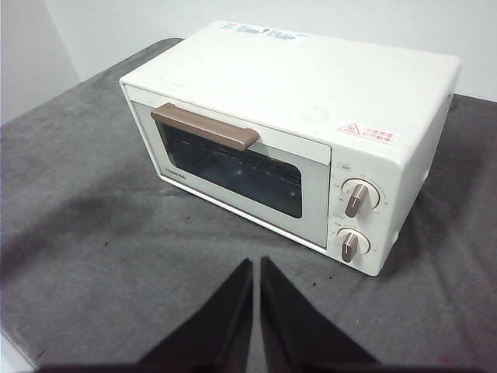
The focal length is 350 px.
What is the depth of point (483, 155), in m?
0.563
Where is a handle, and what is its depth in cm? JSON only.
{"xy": [237, 137], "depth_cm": 35.7}
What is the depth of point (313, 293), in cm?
42.9
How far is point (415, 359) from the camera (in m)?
0.365
